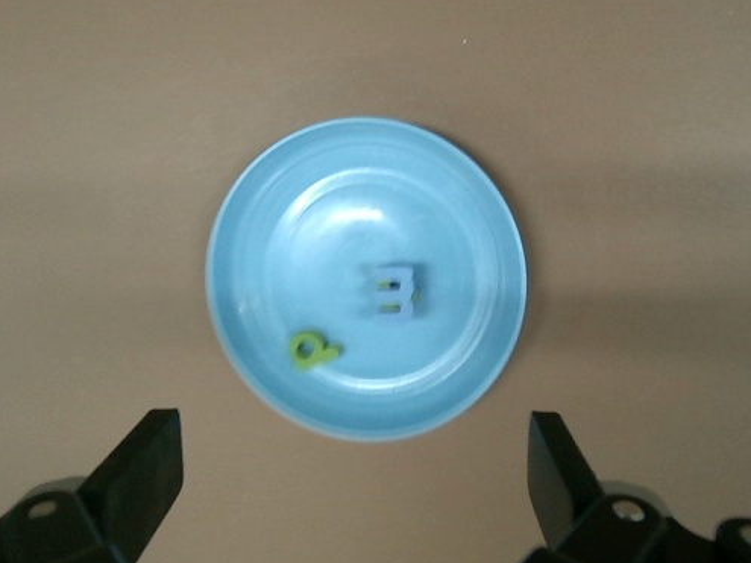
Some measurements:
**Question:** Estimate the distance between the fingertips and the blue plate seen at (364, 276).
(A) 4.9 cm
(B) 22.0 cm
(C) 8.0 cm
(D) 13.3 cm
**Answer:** (B)

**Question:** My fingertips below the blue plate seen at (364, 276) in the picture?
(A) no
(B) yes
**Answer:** (B)

